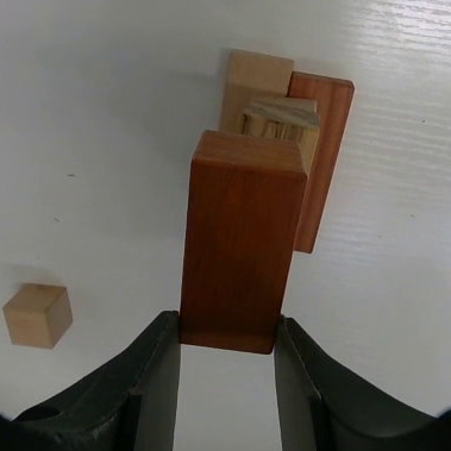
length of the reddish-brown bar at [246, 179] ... 6.3 cm
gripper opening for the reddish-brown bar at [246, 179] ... 2.9 cm
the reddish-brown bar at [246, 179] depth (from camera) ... 12.0 cm
